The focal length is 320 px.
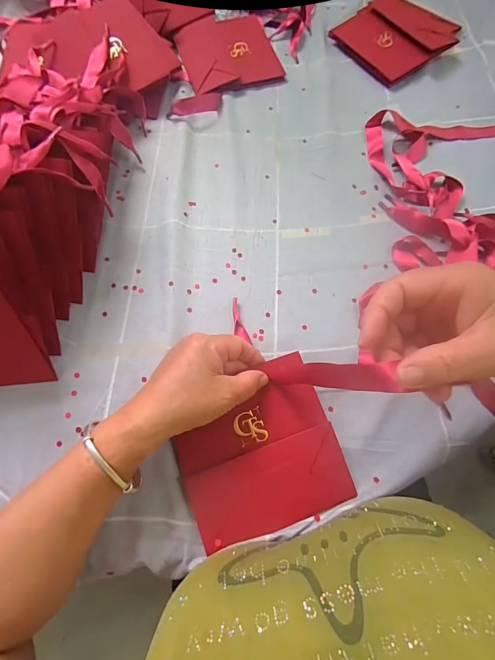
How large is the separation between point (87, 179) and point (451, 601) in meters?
0.434

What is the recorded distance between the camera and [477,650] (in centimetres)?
16.0

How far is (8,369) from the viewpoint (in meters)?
0.306

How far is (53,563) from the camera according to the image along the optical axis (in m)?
0.219

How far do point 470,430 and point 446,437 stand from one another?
0.029 metres

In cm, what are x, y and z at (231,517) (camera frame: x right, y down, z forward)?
(-1.3, 15.9, 27.3)

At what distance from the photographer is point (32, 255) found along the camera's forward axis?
28.7 centimetres

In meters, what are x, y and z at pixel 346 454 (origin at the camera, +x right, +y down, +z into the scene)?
(0.091, 0.115, 0.295)

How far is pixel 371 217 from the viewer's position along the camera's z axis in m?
0.399

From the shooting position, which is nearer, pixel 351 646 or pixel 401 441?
pixel 351 646

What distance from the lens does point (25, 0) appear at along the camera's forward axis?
54.4 cm

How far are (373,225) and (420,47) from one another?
33.7 cm

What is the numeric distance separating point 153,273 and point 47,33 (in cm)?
38.7

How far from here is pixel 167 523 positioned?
0.896 feet

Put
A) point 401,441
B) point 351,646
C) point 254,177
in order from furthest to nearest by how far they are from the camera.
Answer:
point 254,177
point 401,441
point 351,646

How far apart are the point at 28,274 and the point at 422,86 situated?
23.62 inches

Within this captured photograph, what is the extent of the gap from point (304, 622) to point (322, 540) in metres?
0.054

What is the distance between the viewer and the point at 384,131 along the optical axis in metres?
0.446

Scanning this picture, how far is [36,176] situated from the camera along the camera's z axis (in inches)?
10.93

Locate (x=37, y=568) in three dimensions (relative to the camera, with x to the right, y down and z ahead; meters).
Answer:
(-0.141, 0.160, 0.215)

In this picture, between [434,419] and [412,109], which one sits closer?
[434,419]

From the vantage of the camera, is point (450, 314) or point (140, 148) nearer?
point (450, 314)

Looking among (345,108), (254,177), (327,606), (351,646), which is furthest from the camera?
(345,108)
